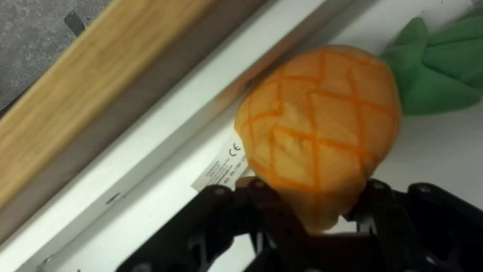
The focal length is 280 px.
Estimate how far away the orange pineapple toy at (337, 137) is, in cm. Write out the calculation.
Physical size: about 6.3 cm
Edges: (275, 70), (371, 174)
Size in the image = sqrt((371 - 275)^2 + (174 - 70)^2) = 142 px
Distance from the camera = focal length * physical size / size in the image = 280 * 6.3 / 142 = 12.4 cm
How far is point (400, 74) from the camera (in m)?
0.150
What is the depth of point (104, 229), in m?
0.216
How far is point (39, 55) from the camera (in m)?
0.986
